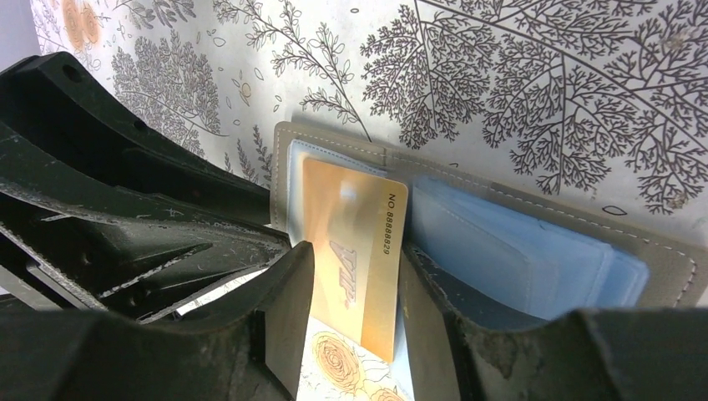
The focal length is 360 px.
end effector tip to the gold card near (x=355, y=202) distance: 0.019 metres
